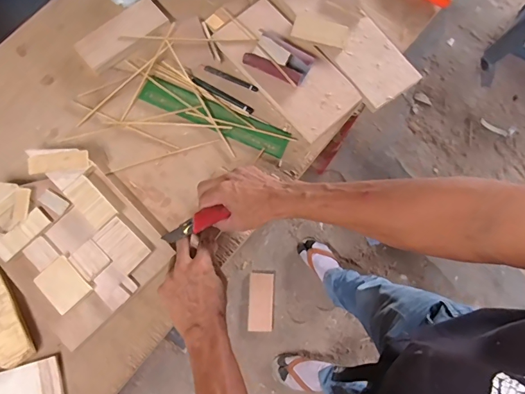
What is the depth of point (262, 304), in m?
1.325
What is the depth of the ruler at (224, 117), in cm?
62.2
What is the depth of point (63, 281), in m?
0.527
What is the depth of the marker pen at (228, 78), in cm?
63.3
